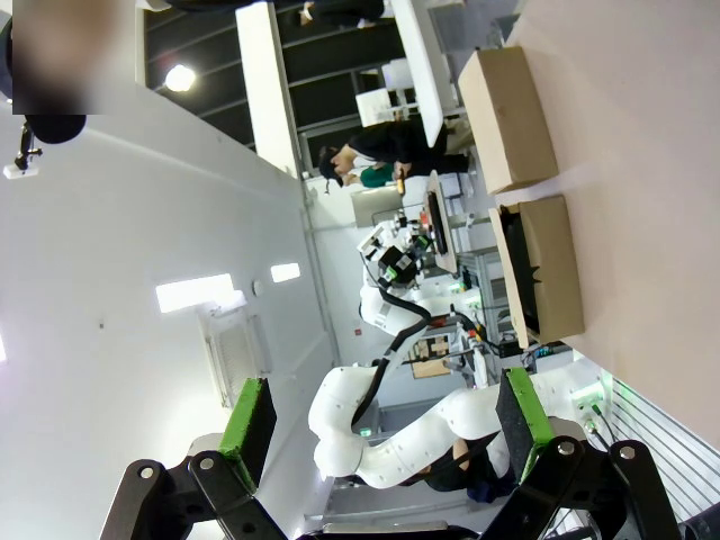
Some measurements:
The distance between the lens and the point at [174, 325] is 2.40m.
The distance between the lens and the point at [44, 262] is 1.44m.
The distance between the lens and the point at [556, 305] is 0.64m.
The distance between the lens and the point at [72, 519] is 1.22m.
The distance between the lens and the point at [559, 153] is 0.59m.
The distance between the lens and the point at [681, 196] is 0.31m.
